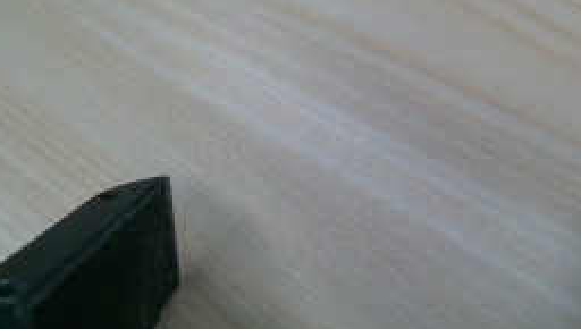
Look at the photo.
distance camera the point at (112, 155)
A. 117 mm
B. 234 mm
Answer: A
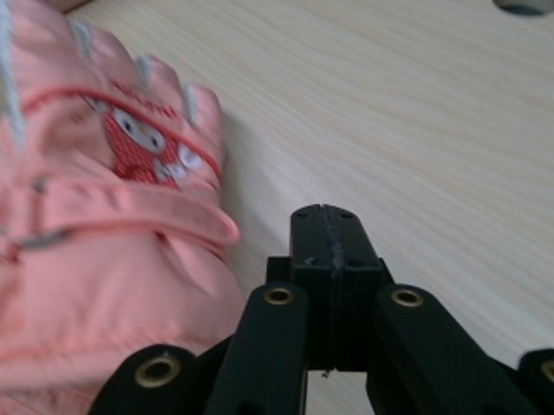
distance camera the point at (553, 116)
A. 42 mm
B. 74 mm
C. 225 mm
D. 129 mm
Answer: C
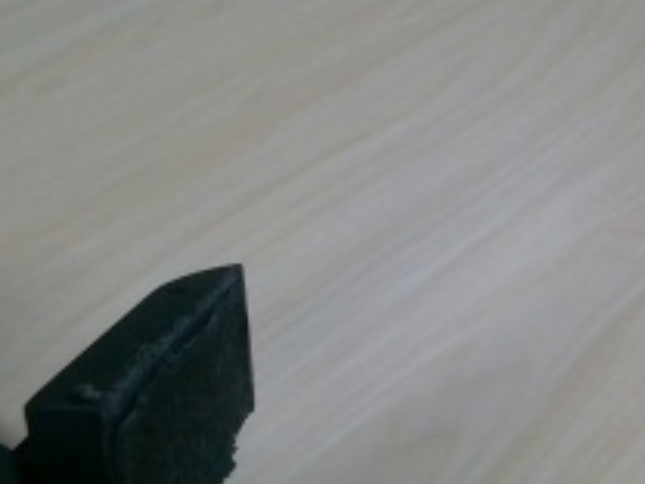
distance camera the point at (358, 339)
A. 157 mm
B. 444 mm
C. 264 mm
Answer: C
